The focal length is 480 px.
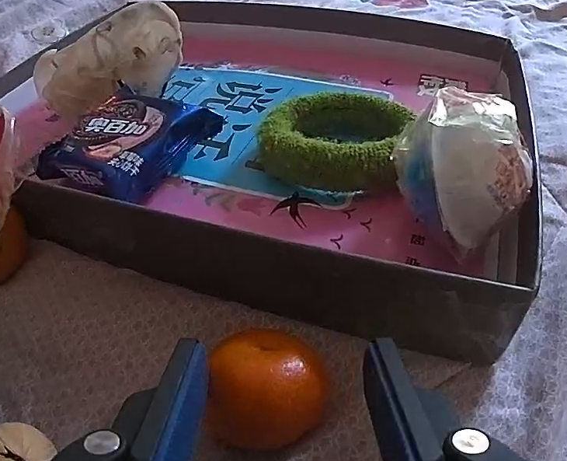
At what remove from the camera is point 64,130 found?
25.9 centimetres

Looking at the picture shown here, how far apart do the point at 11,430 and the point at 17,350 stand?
4.6cm

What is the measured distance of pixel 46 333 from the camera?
0.16 metres

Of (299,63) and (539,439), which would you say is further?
(299,63)

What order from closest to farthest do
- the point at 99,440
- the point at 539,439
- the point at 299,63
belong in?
the point at 99,440
the point at 539,439
the point at 299,63

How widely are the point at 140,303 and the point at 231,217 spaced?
5.2 cm

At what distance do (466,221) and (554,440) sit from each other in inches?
3.03

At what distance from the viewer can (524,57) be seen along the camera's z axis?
0.33 meters

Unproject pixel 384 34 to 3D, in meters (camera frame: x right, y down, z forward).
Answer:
(0.070, -0.135, 0.305)

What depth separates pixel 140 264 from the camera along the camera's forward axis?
17.7 centimetres

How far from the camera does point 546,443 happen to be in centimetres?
11.9

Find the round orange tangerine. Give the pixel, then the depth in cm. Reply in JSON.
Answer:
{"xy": [267, 388], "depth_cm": 12.3}

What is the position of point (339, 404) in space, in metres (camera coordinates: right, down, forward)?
(0.017, 0.053, 0.138)

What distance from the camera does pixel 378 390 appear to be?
0.10 metres

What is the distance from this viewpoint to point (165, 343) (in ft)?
0.52

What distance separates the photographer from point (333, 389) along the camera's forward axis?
14.3cm

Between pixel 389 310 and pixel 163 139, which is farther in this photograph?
pixel 163 139
